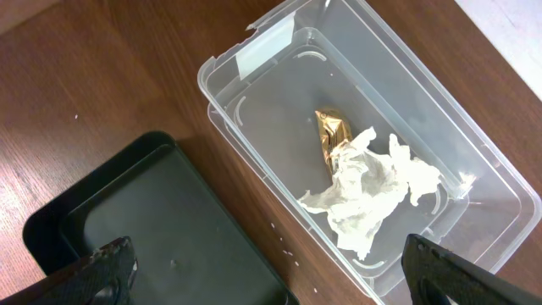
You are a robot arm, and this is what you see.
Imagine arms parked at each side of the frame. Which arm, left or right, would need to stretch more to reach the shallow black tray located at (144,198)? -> Right
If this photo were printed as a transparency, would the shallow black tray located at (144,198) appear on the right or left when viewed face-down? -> Right
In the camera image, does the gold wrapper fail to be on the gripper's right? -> No
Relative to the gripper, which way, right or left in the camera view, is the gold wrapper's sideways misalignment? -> Right
